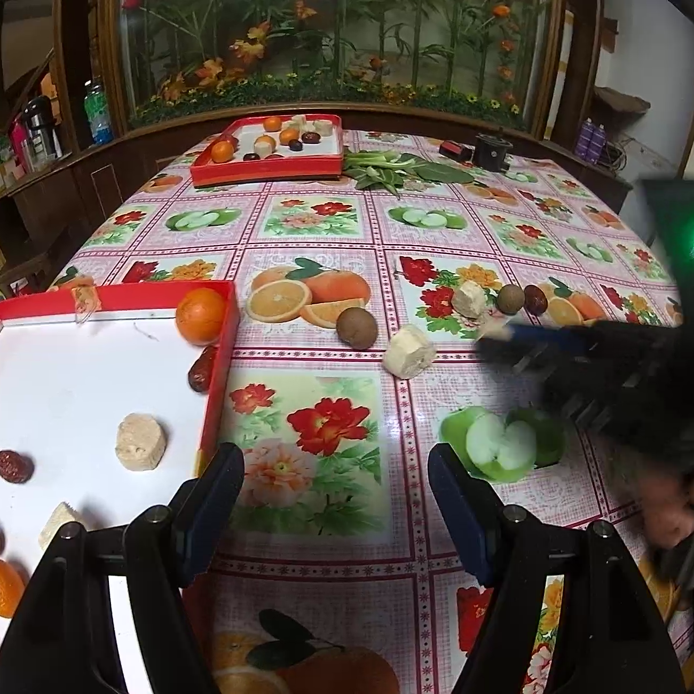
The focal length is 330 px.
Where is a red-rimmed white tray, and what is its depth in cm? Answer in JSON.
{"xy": [320, 160], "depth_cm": 34.8}
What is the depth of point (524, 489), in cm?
14.7
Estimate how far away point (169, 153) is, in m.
1.011
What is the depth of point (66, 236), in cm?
96.9
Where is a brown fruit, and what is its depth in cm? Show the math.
Position in the image: (355, 324)
Endpoints: (357, 307), (357, 349)
Size in pixels = 349 - 307 = 42 px
True size ≈ 2.5 cm
Distance = focal length × true size / size in pixels = 330 × 2.5 / 42 = 19.6 cm
